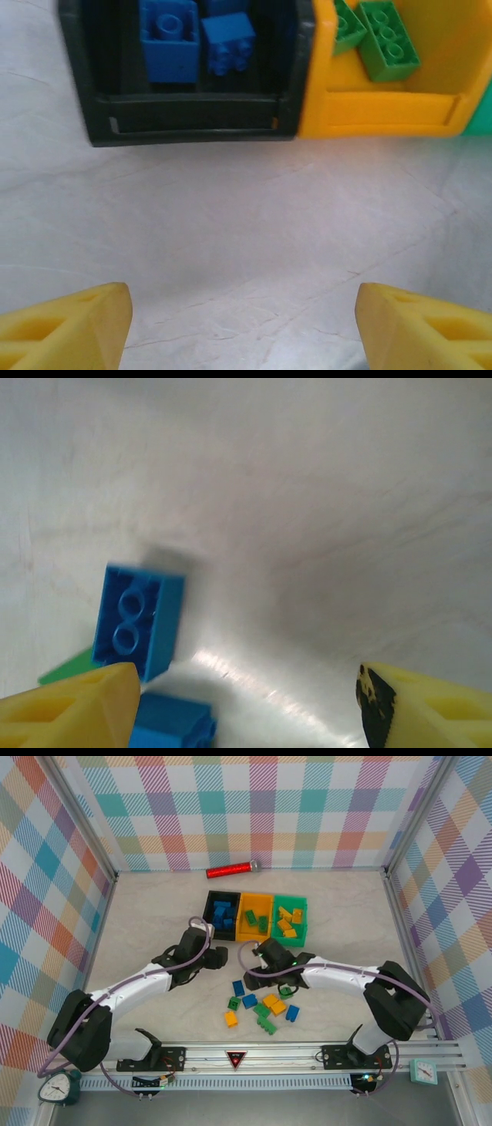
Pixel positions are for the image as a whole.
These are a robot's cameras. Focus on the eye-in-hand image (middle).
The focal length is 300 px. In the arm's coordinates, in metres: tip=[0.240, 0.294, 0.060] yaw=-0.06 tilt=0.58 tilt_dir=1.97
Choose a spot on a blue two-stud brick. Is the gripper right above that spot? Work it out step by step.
Blue two-stud brick: pixel (140, 620)
Going straight down, the gripper lands at: (276, 646)
Gap right in the picture: about -0.059 m
Gap up in the picture: about 0.012 m
Picture right, in the arm's axes = (cos(yaw), sin(yaw)) = (cos(-0.06), sin(-0.06)) = (0.998, -0.060)
Picture up, in the arm's axes = (-sin(yaw), cos(yaw)) = (0.060, 0.998)
Move = gap right * picture right + gap up * picture up = -0.059 * (0.998, -0.060) + 0.012 * (0.060, 0.998) = (-0.058, 0.016) m
Target = tip + move = (0.240, 0.294) + (-0.058, 0.016) = (0.182, 0.310) m
Distance to move = sqrt((-0.058)^2 + 0.016^2) = 0.060 m
Lined up (within 0.02 m)? 0.060 >= 0.02, so no
